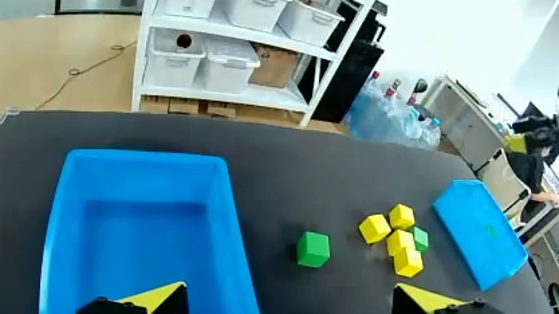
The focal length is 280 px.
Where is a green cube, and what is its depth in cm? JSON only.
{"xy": [313, 246], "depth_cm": 31.8}
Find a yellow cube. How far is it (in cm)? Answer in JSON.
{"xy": [373, 228], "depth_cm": 38.7}
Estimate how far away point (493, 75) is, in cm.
240.2
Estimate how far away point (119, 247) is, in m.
0.247
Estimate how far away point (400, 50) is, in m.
2.086
